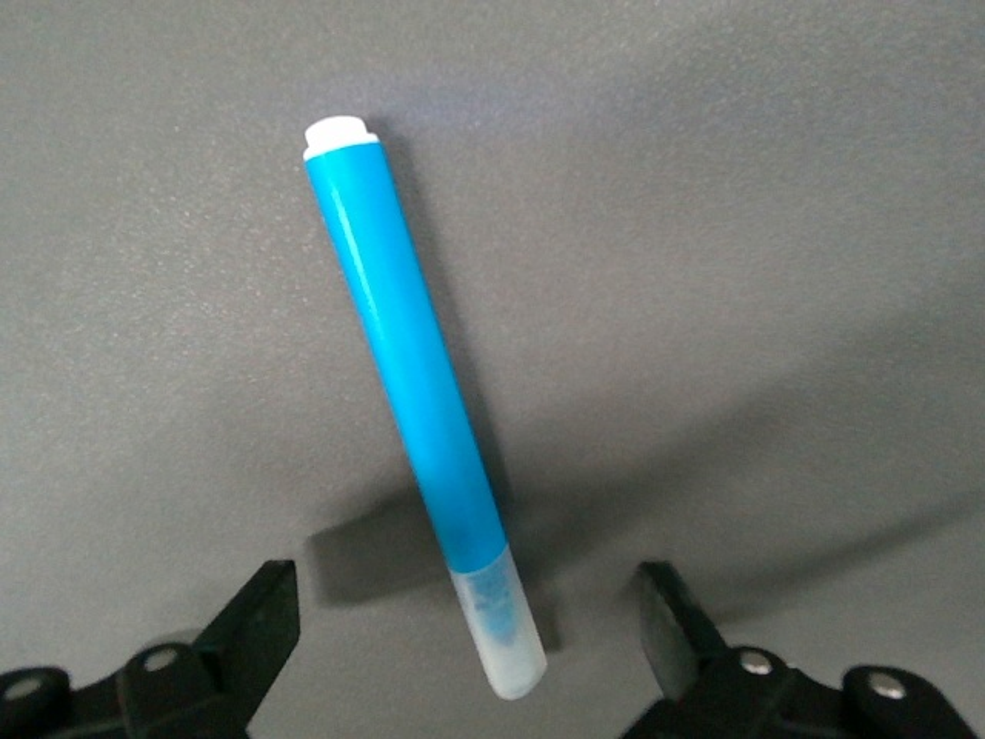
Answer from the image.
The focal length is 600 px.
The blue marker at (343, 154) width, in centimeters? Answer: 1.4cm.
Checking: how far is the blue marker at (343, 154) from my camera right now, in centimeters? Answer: 10.9cm.
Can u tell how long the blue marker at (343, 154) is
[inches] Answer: 5.3in.
